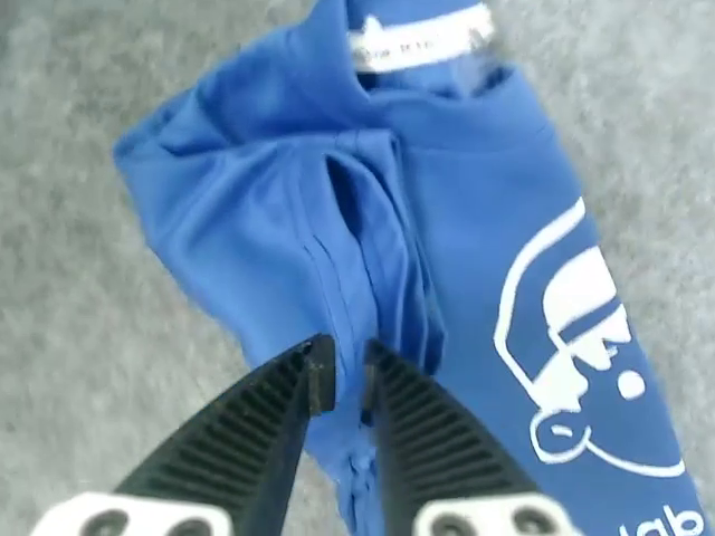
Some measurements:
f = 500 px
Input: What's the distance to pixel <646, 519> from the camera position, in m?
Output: ~0.216 m.
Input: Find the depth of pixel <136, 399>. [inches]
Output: ~7.3 in.
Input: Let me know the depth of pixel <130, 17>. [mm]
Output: ~157 mm.
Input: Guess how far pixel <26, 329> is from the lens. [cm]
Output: ~17.5 cm.
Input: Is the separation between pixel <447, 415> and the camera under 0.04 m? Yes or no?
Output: No.
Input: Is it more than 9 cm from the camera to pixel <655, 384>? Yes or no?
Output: Yes.
